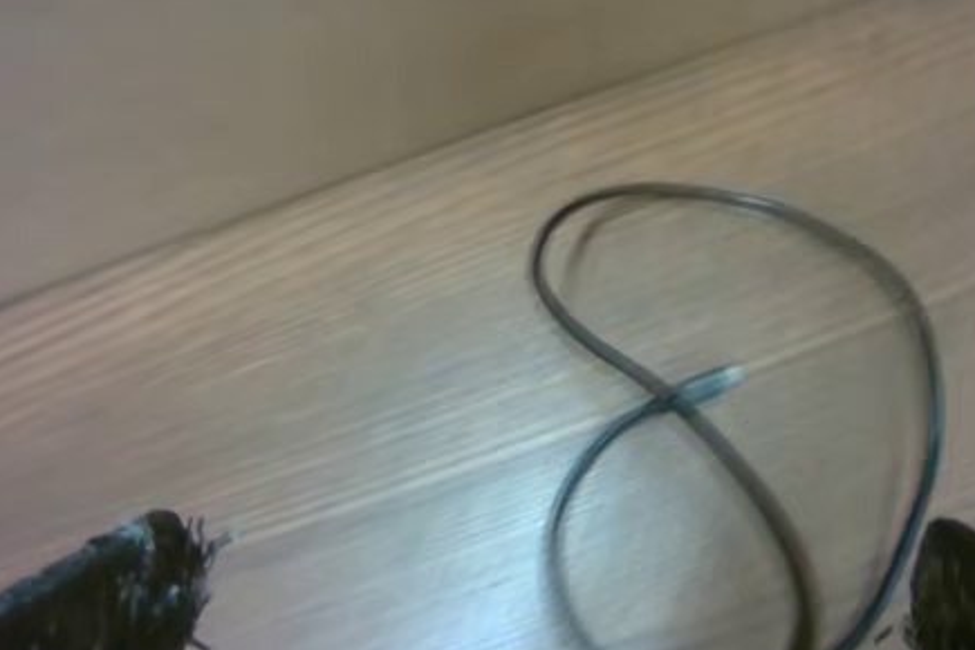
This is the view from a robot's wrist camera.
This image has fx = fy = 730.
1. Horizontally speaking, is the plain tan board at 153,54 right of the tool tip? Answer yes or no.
no
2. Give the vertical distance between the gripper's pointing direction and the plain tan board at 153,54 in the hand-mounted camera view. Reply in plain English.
Move 3.8 cm up.
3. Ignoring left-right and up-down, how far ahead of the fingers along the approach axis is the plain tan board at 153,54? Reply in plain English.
About 21.0 cm, forward only.
